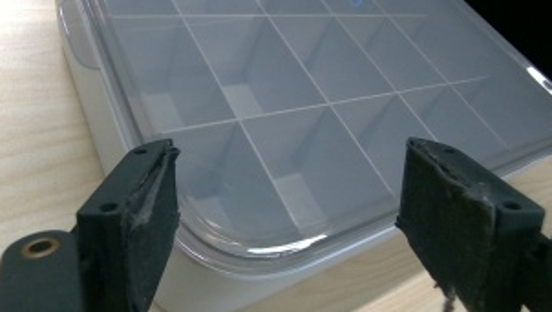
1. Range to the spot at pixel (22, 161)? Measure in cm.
approximately 19.9 centimeters
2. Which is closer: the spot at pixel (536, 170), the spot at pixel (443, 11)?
the spot at pixel (443, 11)
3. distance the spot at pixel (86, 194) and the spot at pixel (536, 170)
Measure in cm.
approximately 40.4 centimeters
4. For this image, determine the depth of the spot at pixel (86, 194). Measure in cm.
approximately 20.4 centimeters
